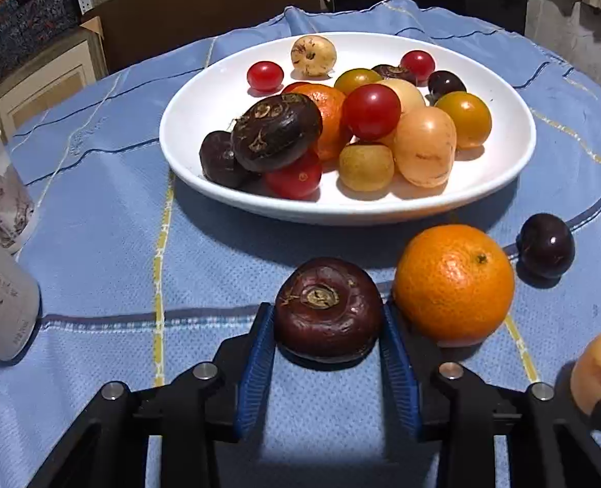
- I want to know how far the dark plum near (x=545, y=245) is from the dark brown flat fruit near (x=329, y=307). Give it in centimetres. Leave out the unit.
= 10.4
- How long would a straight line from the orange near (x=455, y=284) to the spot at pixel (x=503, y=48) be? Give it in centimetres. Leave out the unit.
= 41.8
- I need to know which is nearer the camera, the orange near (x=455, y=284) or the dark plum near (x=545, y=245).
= orange
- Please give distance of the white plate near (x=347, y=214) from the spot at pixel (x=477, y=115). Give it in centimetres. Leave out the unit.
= 11.0
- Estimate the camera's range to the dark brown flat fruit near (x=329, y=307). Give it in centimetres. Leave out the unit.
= 11.0
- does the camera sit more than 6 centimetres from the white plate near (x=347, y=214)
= Yes
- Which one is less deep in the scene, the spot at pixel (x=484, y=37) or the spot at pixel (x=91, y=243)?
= spot at pixel (x=91, y=243)
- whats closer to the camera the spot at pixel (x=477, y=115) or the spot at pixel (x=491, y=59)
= spot at pixel (x=477, y=115)
